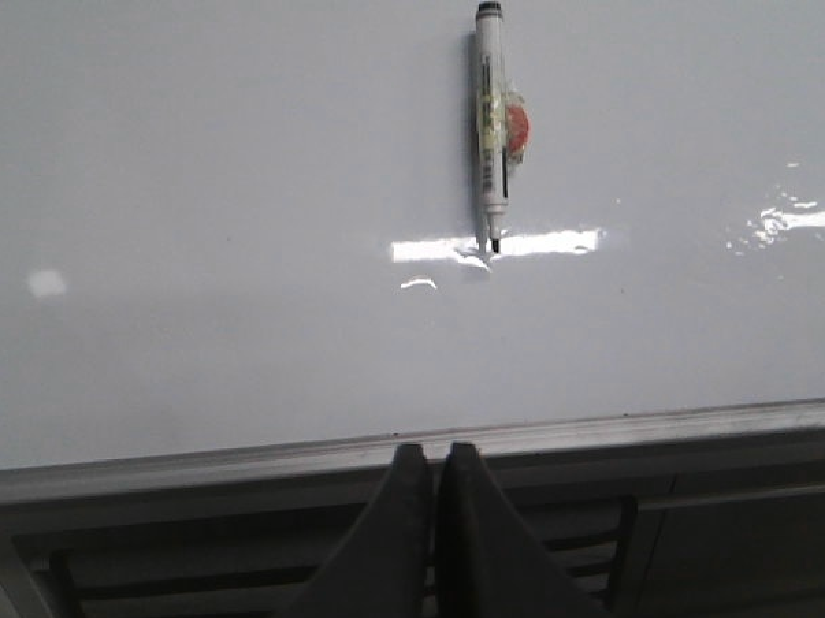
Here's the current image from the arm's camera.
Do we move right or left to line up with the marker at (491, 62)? right
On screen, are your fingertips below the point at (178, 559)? no
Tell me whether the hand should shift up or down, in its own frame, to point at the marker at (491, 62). up
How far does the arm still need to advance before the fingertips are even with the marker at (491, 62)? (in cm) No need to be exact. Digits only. 28
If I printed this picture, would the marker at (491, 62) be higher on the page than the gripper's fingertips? yes
